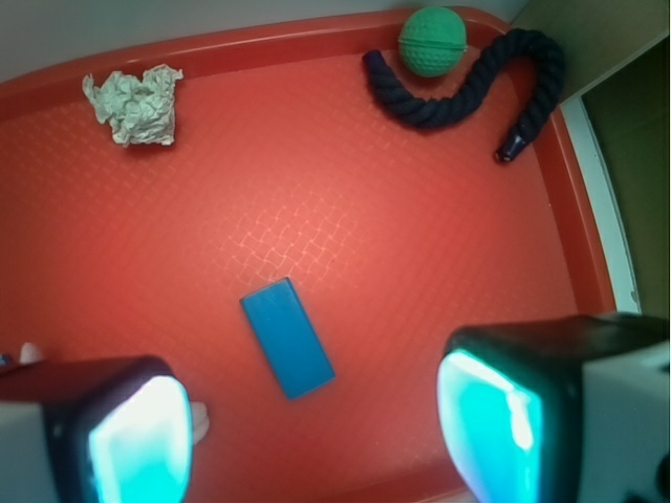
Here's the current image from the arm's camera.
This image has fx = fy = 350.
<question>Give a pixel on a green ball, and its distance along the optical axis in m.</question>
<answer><432, 40>, 0.199 m</answer>
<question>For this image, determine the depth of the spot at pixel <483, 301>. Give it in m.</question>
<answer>Roughly 0.218 m.</answer>
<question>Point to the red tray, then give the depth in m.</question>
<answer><316, 157>, 0.220 m</answer>
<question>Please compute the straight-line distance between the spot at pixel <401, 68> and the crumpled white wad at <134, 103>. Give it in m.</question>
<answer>Roughly 0.169 m.</answer>
